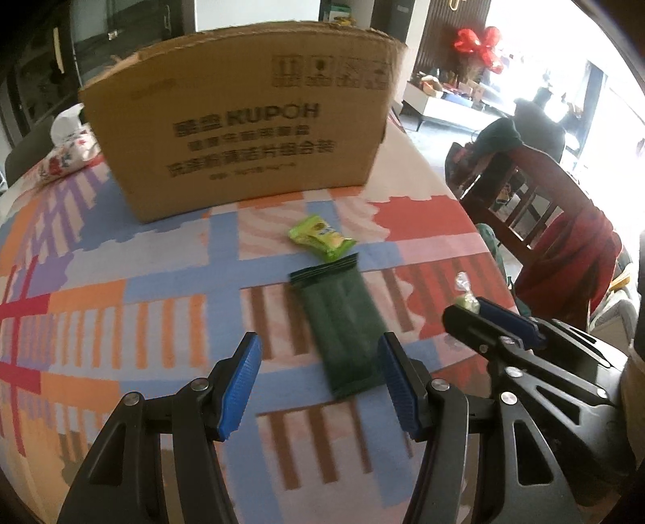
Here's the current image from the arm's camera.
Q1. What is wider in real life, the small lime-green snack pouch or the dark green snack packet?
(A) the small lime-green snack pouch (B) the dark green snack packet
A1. (B)

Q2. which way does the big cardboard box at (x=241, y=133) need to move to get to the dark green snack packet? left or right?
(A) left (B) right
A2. (B)

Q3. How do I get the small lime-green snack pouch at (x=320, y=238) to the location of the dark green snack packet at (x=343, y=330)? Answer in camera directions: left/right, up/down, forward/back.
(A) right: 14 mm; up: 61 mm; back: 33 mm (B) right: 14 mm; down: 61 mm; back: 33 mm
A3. (B)

